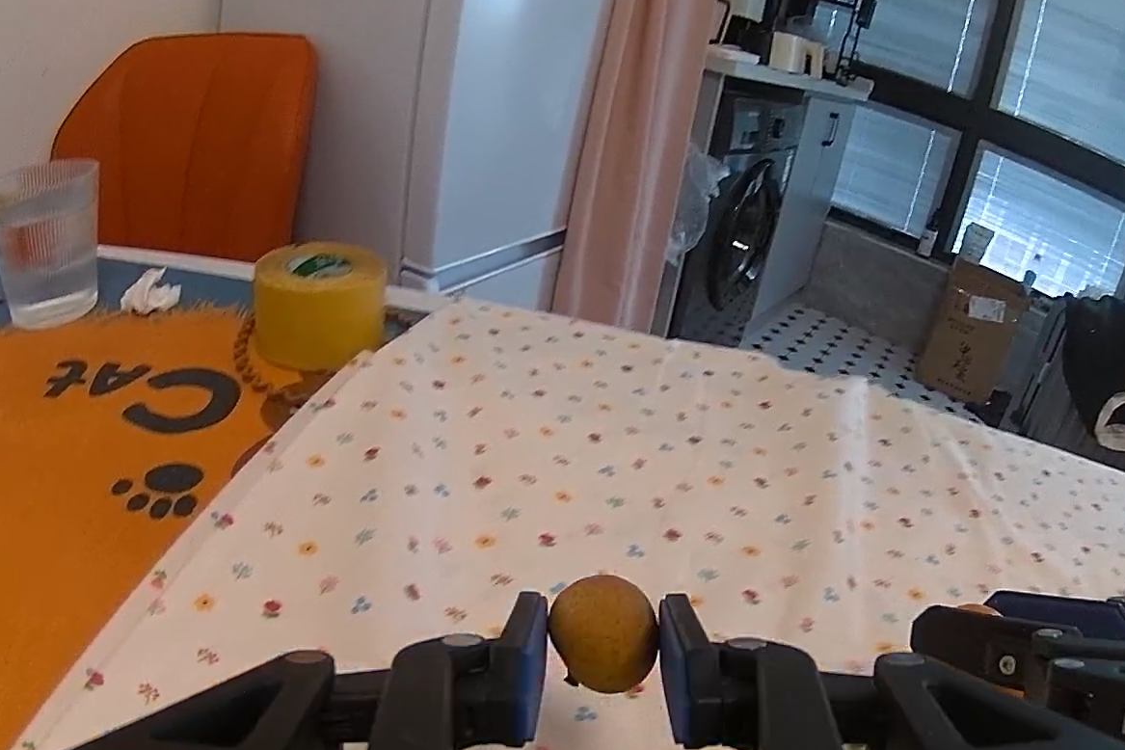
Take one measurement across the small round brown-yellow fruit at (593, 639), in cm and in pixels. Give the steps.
Physical size: about 2.0 cm
Edge pixels: (561, 656), (653, 610)
Size in pixels = sqrt((653 - 561)^2 + (656 - 610)^2) = 103 px
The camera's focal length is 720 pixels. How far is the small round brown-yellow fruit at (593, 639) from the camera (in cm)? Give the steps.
Distance = focal length * physical size / size in pixels = 720 * 2.0 / 103 = 14.0 cm
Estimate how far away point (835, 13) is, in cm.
226.3
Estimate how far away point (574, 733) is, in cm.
22.0
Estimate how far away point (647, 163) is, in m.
1.14
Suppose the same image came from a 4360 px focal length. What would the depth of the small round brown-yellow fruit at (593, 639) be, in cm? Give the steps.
Distance = focal length * physical size / size in pixels = 4360 * 2.0 / 103 = 84.7 cm
